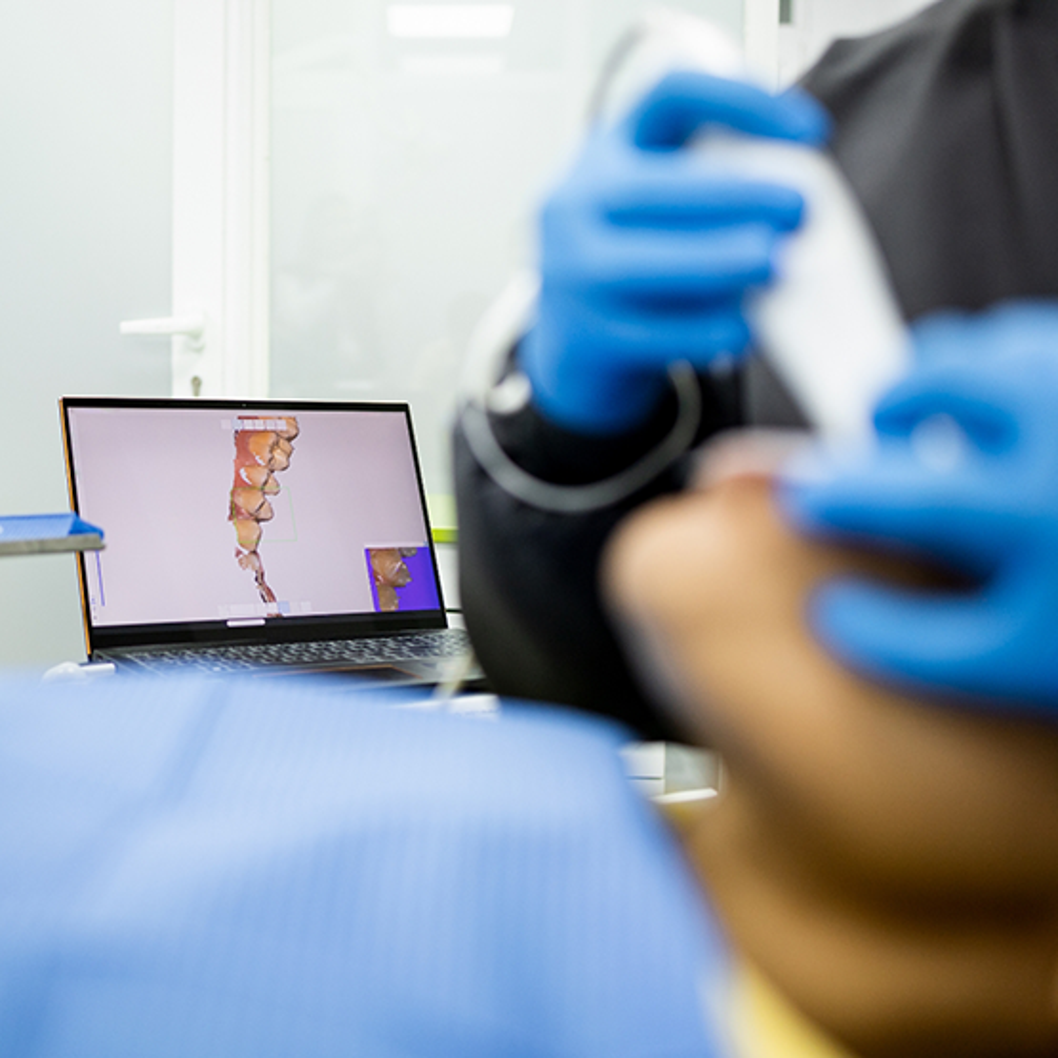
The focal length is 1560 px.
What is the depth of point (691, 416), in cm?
79.6
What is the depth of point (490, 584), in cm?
81.3
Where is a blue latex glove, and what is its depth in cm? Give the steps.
Pixel: (654, 252)
Endpoints: (559, 420), (746, 84)
Apparent size = √((746 − 559)² + (420 − 84)²) = 385 px
Physical size ≈ 17.7 cm
Depth = focal length × physical size ÷ apparent size = 1560 × 17.7 ÷ 385 = 71.7 cm
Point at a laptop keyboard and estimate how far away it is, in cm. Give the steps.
Pixel: (305, 652)
Endpoints: (119, 660), (469, 645)
Apparent size = √((469 − 119)² + (660 − 645)²) = 350 px
Physical size ≈ 32.1 cm
Depth = focal length × physical size ÷ apparent size = 1560 × 32.1 ÷ 350 = 143.1 cm
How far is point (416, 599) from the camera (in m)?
1.55
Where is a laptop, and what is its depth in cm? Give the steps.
Pixel: (258, 538)
Endpoints: (71, 485), (441, 591)
Apparent size = √((441 − 71)² + (591 − 485)²) = 385 px
Physical size ≈ 36.5 cm
Depth = focal length × physical size ÷ apparent size = 1560 × 36.5 ÷ 385 = 147.9 cm
